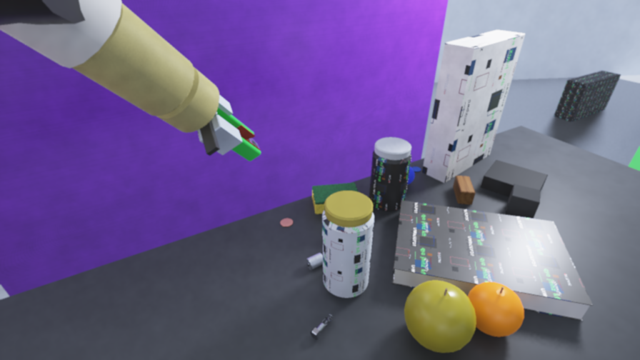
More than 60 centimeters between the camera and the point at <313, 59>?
yep
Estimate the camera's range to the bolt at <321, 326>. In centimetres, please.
43.7 centimeters
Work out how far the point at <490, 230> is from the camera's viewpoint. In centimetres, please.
55.3 centimeters
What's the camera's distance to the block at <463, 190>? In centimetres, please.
65.3 centimeters
